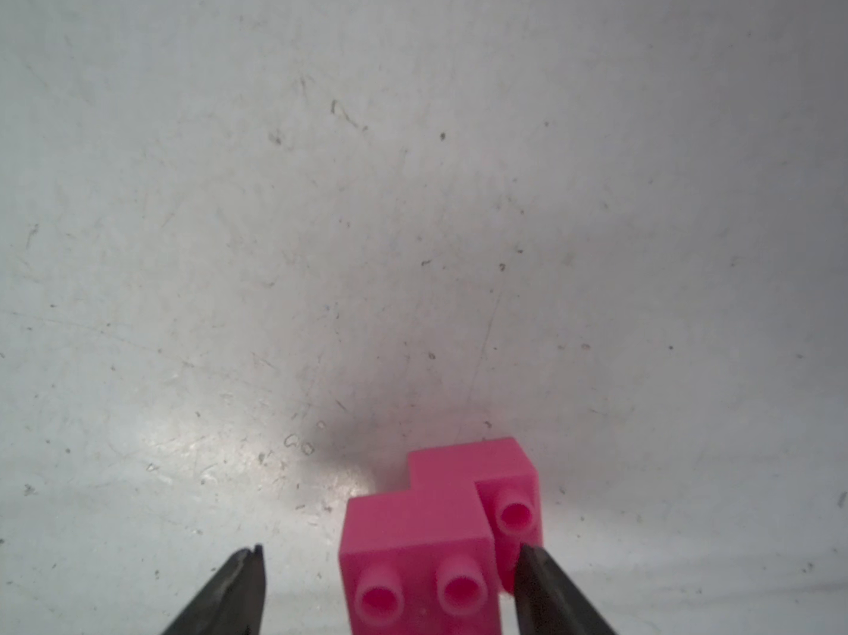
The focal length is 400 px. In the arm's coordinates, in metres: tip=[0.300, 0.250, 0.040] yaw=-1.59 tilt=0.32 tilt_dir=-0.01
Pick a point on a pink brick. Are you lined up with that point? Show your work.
Pink brick: pixel (415, 554)
Going straight down, the gripper lands at: (391, 570)
Error right in the image: about 0.005 m
Error up in the image: about 0.014 m
Image right, in the arm's axes = (cos(yaw), sin(yaw)) = (cos(-1.59), sin(-1.59)) = (-0.019, -1.000)
Image up, in the arm's axes = (-sin(yaw), cos(yaw)) = (1.000, -0.019)
Move = error right * image right + error up * image up = 0.005 * (-0.019, -1.000) + 0.014 * (1.000, -0.019) = (0.014, -0.005) m
Target = tip + move = (0.300, 0.250) + (0.014, -0.005) = (0.314, 0.245) m
Length of the move = sqrt(0.014^2 + (-0.005)^2) = 0.015 m
Lined up (within 0.02 m)? 0.015 < 0.02, so yes
